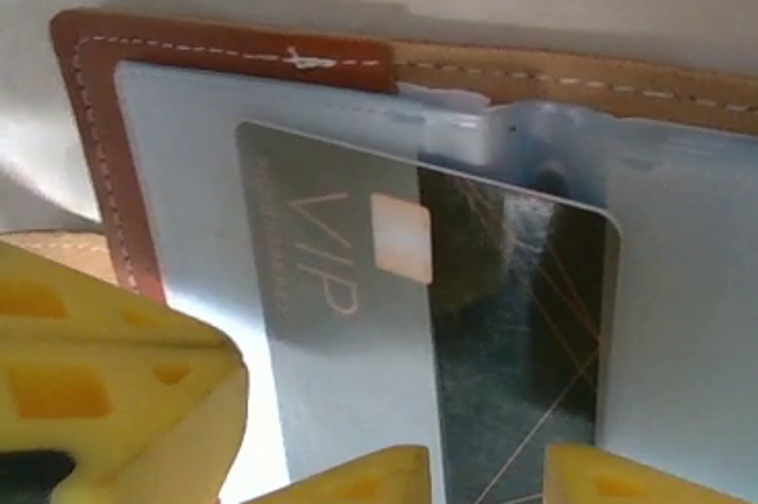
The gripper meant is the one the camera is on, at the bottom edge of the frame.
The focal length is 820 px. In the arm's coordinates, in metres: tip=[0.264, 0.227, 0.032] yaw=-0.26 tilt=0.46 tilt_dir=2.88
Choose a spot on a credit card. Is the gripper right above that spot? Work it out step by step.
Credit card: at (515, 294)
Where the gripper would land: (528, 420)
Error right in the image ≈ -0.003 m
Error up in the image ≈ 0.018 m
Image right, in the arm's axes = (cos(yaw), sin(yaw)) = (cos(-0.26), sin(-0.26)) = (0.966, -0.257)
Image up, in the arm's axes = (-sin(yaw), cos(yaw)) = (0.257, 0.966)
Move = error right · image right + error up · image up = -0.003 · (0.966, -0.257) + 0.018 · (0.257, 0.966) = (0.002, 0.018) m
Goal = tip + move = (0.264, 0.227) + (0.002, 0.018) = (0.266, 0.245) m
Length of the move = √(0.002² + 0.018²) = 0.018 m
Lined up (within 0.02 m)? 0.018 < 0.02, so yes
